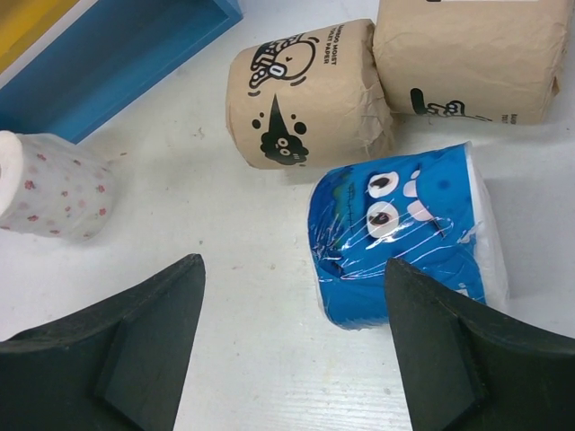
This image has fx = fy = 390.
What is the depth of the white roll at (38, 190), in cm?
44.5
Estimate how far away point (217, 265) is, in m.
0.401
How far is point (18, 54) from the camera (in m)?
0.405
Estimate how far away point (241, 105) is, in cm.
30.1
